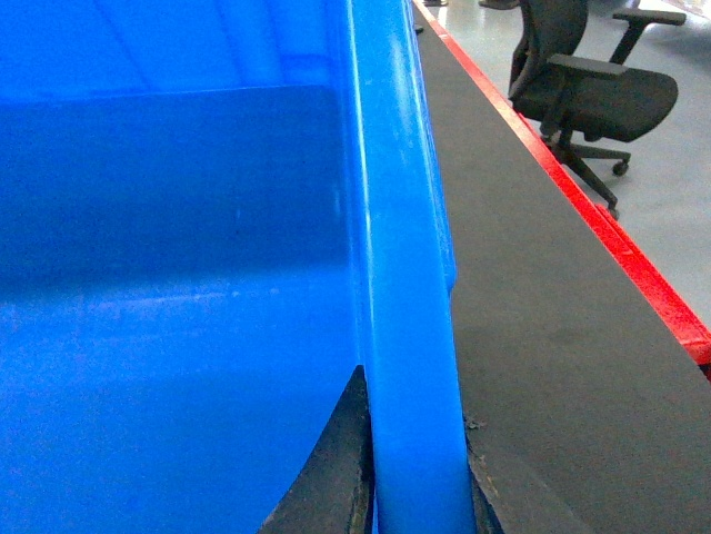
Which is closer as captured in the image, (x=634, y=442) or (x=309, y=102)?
(x=309, y=102)

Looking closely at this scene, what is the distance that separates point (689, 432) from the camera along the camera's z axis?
35.5cm

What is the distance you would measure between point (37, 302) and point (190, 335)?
9.5cm

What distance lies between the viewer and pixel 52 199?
0.882ft

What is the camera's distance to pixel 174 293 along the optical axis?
25.6 centimetres

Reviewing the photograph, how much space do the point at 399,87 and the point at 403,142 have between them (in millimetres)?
15

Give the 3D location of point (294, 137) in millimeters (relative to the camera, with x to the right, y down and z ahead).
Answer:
(-41, -84, 270)

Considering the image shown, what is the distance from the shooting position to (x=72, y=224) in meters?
0.27

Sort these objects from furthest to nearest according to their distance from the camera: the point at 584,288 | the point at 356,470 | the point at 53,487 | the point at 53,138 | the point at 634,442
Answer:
the point at 584,288
the point at 634,442
the point at 53,138
the point at 53,487
the point at 356,470

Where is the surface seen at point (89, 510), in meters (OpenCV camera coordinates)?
(-0.129, 0.110, 0.210)

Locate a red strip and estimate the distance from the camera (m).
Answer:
(600,233), 0.549 m

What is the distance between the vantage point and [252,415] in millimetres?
223

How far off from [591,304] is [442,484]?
44.6 cm

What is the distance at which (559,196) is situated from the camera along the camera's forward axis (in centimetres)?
61.0

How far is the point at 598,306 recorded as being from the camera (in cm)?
45.3

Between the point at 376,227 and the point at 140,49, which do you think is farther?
the point at 140,49

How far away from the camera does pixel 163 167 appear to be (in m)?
0.27
